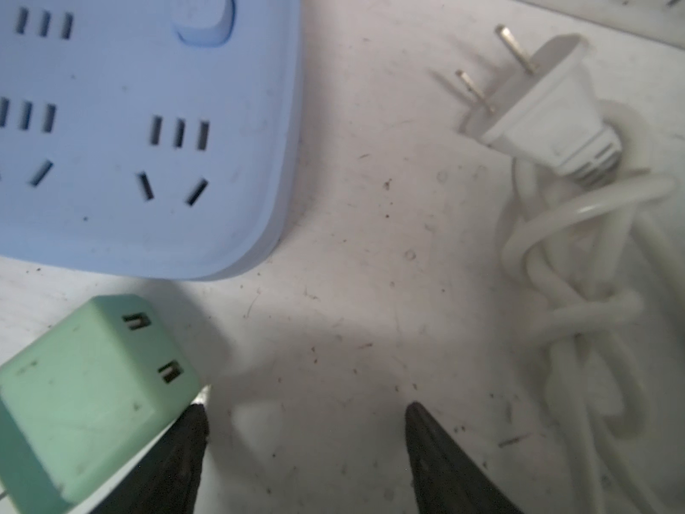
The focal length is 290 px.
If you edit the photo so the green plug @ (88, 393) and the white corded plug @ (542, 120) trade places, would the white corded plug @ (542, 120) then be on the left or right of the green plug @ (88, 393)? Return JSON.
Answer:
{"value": "left"}
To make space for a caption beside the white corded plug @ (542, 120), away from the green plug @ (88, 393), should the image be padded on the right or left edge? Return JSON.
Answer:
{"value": "right"}
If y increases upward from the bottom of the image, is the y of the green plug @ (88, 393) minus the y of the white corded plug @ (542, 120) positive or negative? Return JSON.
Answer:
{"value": "negative"}
